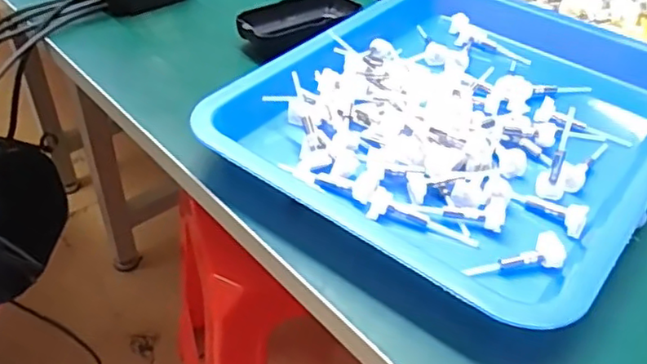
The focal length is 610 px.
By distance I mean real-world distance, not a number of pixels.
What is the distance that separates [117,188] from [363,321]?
96.9 centimetres

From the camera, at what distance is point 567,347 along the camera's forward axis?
1.039 feet

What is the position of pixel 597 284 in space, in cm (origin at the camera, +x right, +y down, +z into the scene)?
(13.5, 5.0, 30.3)

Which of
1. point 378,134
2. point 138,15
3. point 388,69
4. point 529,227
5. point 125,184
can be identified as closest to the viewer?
point 529,227

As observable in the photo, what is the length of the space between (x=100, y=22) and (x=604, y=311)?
1.528 feet

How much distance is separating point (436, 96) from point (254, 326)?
0.386 meters

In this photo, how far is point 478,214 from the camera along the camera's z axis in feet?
1.196

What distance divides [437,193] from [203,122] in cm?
15.5

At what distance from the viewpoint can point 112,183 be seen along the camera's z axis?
117.4 cm

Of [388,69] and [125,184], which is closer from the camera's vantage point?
[388,69]

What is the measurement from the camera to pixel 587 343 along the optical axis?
0.319 m

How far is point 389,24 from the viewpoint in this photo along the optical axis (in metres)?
0.540

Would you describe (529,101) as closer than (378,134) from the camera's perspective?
No

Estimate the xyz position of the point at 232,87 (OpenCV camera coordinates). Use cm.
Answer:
(-6.2, -6.4, 41.3)

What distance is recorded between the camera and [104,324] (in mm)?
1166

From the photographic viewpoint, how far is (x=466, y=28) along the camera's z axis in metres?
0.541

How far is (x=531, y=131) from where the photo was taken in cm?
42.4

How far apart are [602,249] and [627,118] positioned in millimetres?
178

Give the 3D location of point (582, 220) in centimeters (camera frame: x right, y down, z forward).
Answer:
(15.4, 2.3, 36.5)

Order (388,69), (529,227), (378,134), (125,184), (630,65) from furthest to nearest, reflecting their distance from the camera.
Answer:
(125,184), (630,65), (388,69), (378,134), (529,227)

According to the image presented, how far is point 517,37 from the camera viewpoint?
0.540m

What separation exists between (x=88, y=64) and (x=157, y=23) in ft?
0.315
